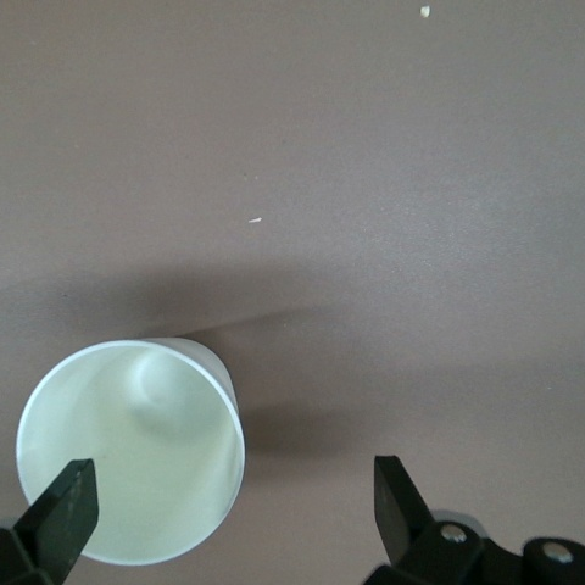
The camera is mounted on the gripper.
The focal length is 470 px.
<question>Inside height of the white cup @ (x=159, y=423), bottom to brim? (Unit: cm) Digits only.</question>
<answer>7.9</answer>
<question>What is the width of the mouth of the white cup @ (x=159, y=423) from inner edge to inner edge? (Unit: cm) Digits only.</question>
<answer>7.2</answer>
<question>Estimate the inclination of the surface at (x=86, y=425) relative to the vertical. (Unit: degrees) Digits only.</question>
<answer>6</answer>
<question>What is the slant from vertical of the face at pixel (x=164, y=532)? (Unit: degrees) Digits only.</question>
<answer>9</answer>
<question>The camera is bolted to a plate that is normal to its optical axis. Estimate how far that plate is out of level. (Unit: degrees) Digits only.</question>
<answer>2</answer>
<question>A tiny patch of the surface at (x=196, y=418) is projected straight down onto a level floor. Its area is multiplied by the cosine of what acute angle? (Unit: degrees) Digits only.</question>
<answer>3</answer>
